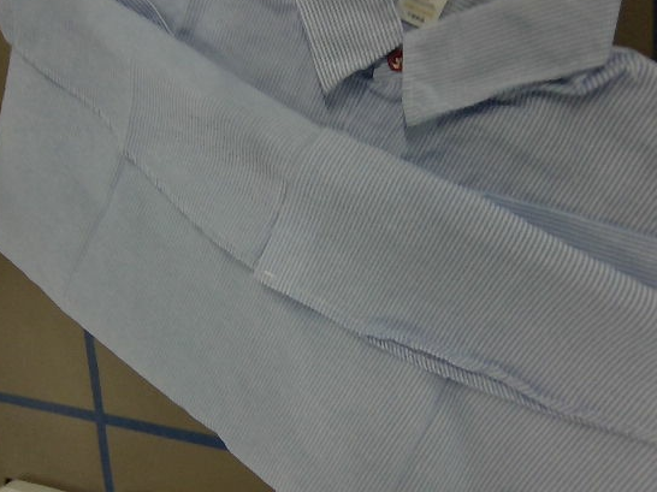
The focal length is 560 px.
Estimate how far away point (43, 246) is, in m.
0.448
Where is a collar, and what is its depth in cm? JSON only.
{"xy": [532, 19], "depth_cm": 28.3}
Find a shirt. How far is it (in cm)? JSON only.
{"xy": [383, 272], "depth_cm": 32.1}
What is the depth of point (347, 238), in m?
0.326
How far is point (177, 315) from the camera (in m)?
0.400
